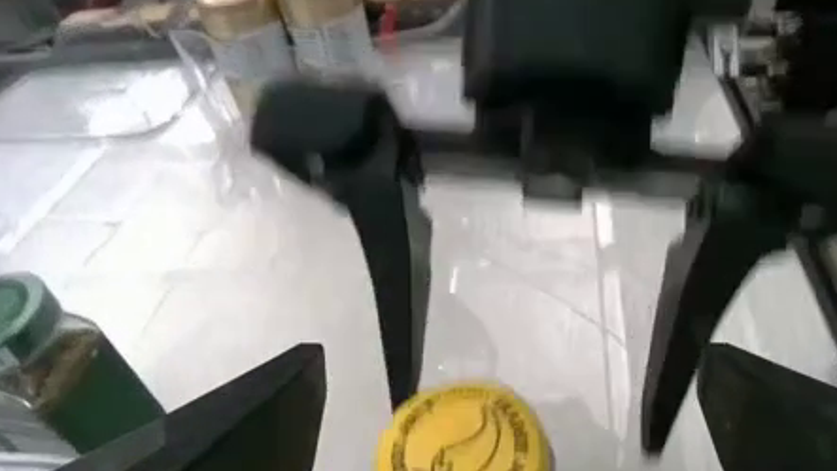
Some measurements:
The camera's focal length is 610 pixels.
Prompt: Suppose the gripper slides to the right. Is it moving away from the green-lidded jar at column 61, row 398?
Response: Yes.

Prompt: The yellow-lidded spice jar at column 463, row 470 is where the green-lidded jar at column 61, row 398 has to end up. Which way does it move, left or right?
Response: Right.

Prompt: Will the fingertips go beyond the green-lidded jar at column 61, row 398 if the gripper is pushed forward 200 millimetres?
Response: Yes.

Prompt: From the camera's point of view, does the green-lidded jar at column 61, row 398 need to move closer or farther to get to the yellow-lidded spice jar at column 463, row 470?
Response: Closer.

